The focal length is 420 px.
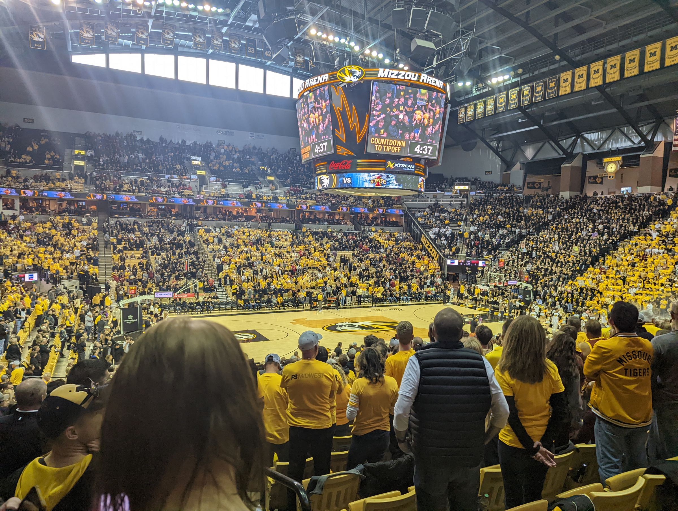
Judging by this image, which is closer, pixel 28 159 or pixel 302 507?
pixel 302 507

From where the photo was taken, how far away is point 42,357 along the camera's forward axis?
10.3 m

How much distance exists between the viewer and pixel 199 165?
123 ft

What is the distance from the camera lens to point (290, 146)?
44812 millimetres

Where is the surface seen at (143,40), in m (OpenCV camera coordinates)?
(-12.14, -13.36, 26.30)

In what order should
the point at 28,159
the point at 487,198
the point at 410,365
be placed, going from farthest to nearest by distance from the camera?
the point at 487,198, the point at 28,159, the point at 410,365

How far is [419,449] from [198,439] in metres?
2.19

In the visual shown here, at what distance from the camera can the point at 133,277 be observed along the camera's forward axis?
72.0 ft

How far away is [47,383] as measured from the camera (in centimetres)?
607

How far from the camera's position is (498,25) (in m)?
25.4

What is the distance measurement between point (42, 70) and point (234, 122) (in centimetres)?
1537

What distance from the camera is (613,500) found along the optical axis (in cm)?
296

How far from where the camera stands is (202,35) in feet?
81.2

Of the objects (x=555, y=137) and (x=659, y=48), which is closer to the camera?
(x=659, y=48)

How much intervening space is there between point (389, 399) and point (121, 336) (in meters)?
12.4

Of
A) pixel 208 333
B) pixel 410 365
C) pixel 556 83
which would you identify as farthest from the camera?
pixel 556 83

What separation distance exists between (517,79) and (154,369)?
113ft

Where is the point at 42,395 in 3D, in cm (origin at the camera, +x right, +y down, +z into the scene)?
(-226, 106, 321)

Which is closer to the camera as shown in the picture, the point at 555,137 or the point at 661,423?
the point at 661,423

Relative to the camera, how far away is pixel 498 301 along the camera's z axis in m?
24.0

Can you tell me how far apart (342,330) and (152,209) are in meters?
22.7

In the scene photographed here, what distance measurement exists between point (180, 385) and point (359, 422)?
326cm

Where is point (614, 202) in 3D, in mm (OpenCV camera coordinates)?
(19499, -3766, 29969)
